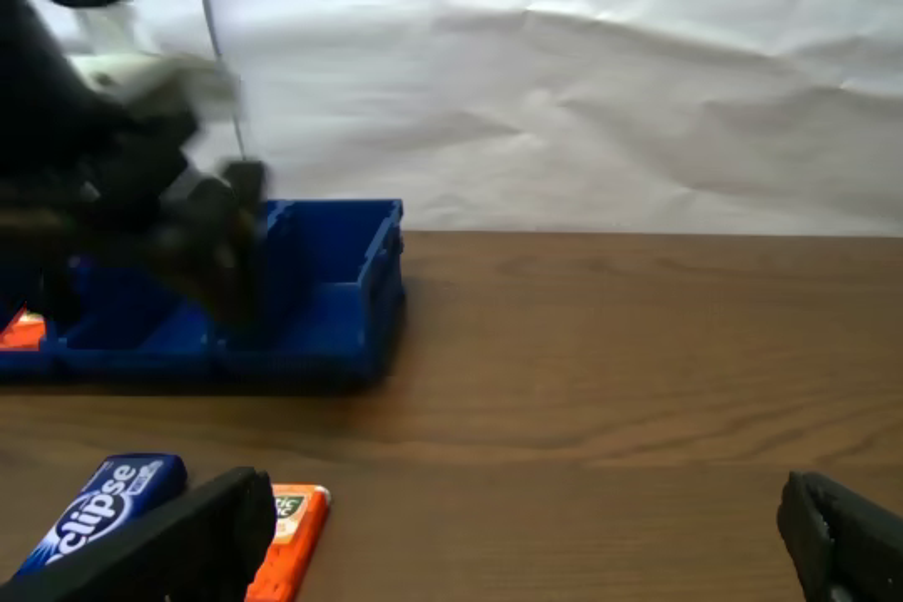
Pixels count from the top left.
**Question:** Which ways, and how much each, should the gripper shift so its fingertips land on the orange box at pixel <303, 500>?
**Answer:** Should be 11.9 centimeters to the left, 14.5 centimeters down and 12.2 centimeters forward.

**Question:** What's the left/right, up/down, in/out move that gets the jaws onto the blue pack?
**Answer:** The blue pack is 20.1 centimeters to the left, 13.3 centimeters down and 12.4 centimeters forward.

